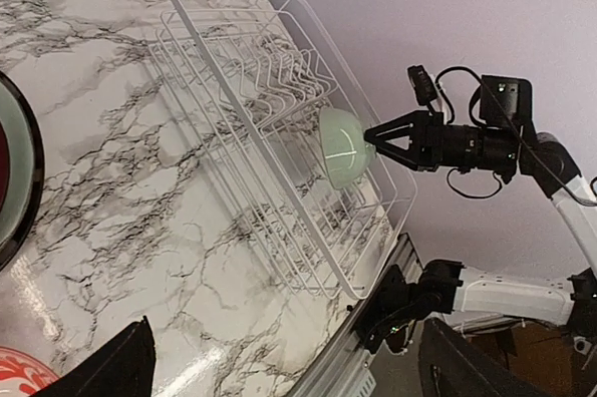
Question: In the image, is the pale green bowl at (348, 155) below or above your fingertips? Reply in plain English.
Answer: The pale green bowl at (348, 155) appears above the fingertips in the image.

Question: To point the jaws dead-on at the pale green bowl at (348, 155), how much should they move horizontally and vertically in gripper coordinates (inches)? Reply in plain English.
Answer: To center the pale green bowl at (348, 155) on the tool axis, the gripper moves 3.3 inches to the right and 3.3 inches down.

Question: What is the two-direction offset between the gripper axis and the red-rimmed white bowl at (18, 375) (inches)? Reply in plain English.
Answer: In the gripper's frame, pointing the fingers straight at the red-rimmed white bowl at (18, 375) calls for a shift of 7.8 inches to the left and 4.8 inches down.

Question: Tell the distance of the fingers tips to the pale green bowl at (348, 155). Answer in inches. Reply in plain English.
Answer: The separation between the fingertips and the pale green bowl at (348, 155) measures 14.4 inches.

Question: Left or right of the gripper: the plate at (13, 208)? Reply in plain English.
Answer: Relative to my fingers, the plate at (13, 208) is on my left.

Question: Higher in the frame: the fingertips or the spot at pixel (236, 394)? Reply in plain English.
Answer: In the frame, the fingertips appear higher than the spot at pixel (236, 394).

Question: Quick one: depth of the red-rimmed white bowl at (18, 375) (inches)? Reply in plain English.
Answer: The distance from the camera to the red-rimmed white bowl at (18, 375) is 6.5 inches.

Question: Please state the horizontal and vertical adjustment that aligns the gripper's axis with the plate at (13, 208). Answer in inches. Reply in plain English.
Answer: The sideways and vertical offset from the gripper's axis to the plate at (13, 208) is 8.3 inches to the left and 1.1 inches down.

